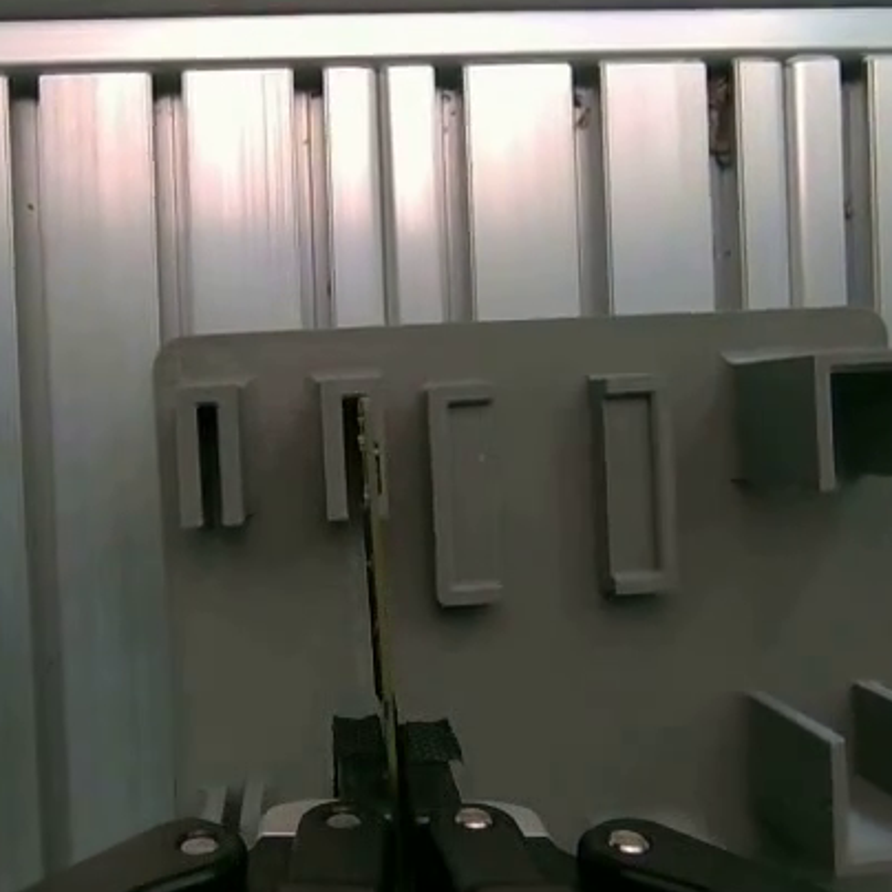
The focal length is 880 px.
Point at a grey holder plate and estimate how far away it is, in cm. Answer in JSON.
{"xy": [599, 595], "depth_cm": 24.2}
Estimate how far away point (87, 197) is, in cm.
24.4
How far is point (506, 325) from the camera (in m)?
0.24
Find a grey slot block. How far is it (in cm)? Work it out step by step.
Position in the image: (634, 462)
Edges: (630, 375), (637, 596)
Size in the image = sqrt((637 - 630)^2 + (596 - 375)^2) = 221 px
Real size ≈ 5.8 cm
Distance = focal length * real size / size in the image = 880 * 5.8 / 221 = 23.1 cm
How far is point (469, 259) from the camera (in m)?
0.25
